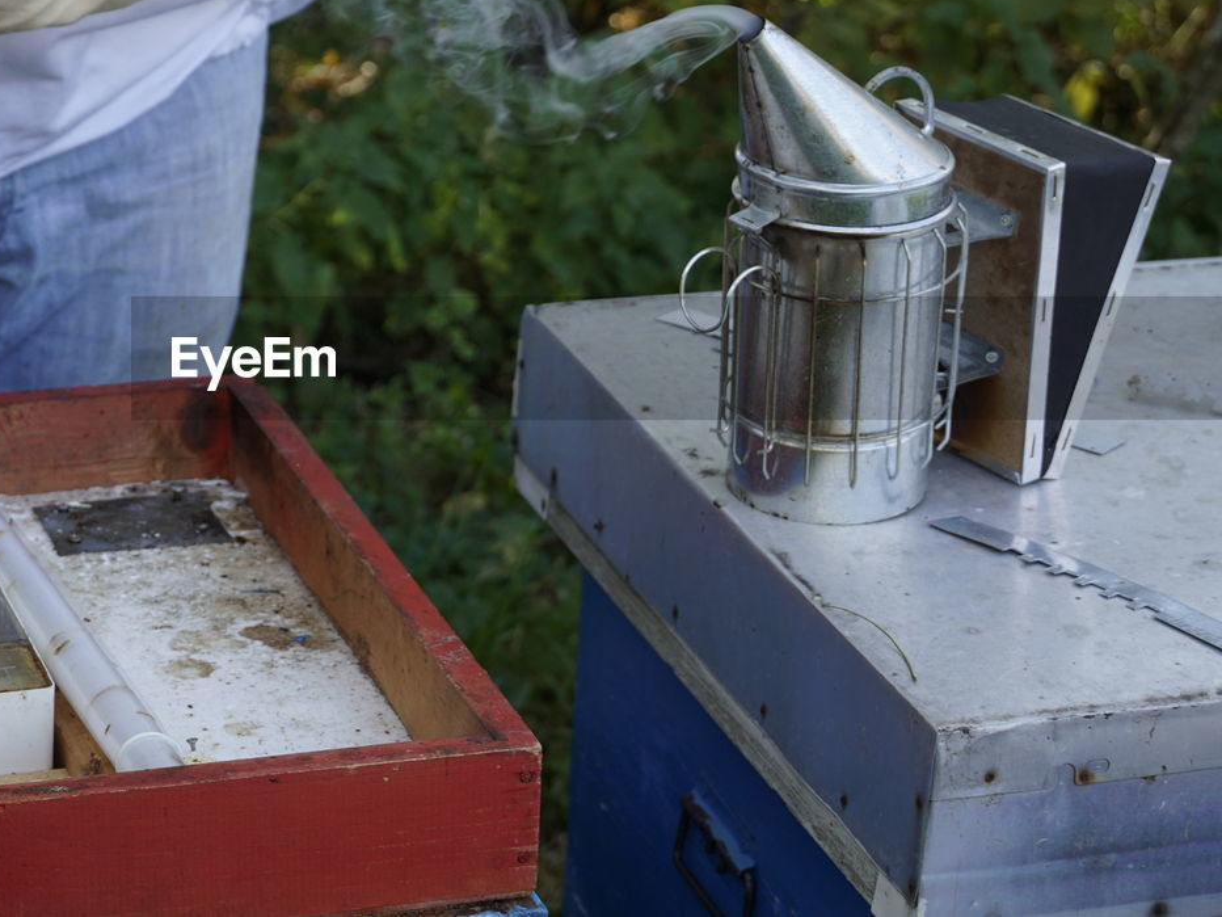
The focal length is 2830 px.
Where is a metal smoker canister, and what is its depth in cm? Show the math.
Position in the image: (833, 294)
Edges: (816, 55), (839, 522)
Size in pixels = √((839 - 816)² + (522 - 55)²) = 468 px
Physical size ≈ 24.0 cm
Depth = focal length · physical size / size in pixels = 2830 · 24.0 / 468 = 145.1 cm
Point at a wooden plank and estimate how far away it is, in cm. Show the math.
Position in the image: (362, 581)
Edges: (227, 383), (536, 753)
Size in pixels = √((536 - 227)² + (753 - 383)²) = 482 px
Physical size ≈ 25.5 cm
Depth = focal length · physical size / size in pixels = 2830 · 25.5 / 482 = 149.7 cm
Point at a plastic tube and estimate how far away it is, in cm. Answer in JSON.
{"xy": [47, 618], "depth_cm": 146.8}
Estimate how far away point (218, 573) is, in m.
1.587
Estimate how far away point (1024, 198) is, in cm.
150.7
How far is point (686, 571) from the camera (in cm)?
153.8
